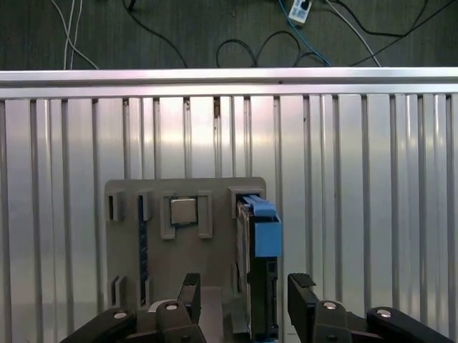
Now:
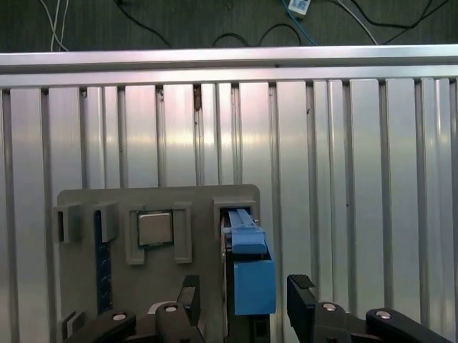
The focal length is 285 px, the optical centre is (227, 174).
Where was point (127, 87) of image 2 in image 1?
[161, 98]
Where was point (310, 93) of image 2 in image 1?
[307, 105]
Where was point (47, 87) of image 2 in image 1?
[97, 98]
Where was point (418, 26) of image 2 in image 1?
[410, 35]
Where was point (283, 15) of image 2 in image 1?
[283, 23]
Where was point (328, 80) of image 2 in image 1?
[320, 94]
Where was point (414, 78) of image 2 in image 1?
[390, 94]
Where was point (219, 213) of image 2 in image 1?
[235, 197]
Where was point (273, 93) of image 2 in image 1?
[276, 105]
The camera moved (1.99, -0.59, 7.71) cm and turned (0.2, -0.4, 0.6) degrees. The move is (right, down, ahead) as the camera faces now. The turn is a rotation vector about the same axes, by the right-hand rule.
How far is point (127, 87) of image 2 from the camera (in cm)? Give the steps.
Match in image 1: (161, 98)
Lens distortion: small
Corrected for the turn = (161, 98) rotated by (-0.2, 0.4, -0.6) degrees = (162, 100)
Parallax in x = 162 - 127 = 35 px
Pixels from centre = 162 - 227 = -65 px
Depth = (focal length · move right - pixels from centre · move ahead) / parallax = (285 · 1.99 - (-65) · 7.71) / 35 = (567.15 - (-501.15)) / 35 = 1068.3 / 35 = 30.5 cm
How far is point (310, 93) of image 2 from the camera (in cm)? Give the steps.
Match in image 1: (307, 105)
Lens distortion: small
Corrected for the turn = (307, 105) rotated by (-0.2, 0.4, -0.6) degrees = (308, 105)
Parallax in y = 105 - 93 = 12 px
Pixels from centre = 105 - 174 = -69 px
Depth = (focal length · move down - pixels from centre · move ahead) / parallax = (285 · (-0.59) - (-69) · 7.71) / 12 = (-168.15 - (-531.99)) / 12 = 363.84 / 12 = 30.3 cm
